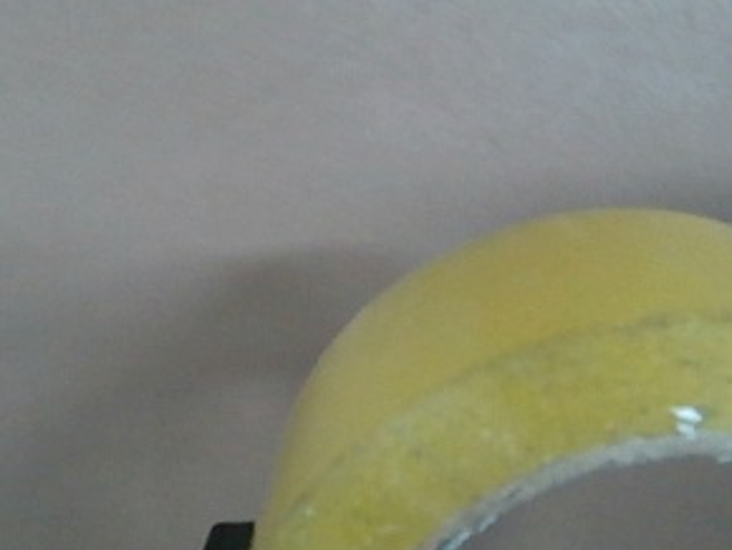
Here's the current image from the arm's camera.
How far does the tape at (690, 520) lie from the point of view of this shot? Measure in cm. 27.9 cm
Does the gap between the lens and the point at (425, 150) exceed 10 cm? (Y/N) Y
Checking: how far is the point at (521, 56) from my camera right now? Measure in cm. 25.3 cm
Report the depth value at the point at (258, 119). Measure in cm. 24.3 cm
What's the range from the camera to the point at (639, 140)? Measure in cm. 26.2 cm
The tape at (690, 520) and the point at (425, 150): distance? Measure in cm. 13.1 cm
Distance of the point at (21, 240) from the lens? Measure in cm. 23.7 cm
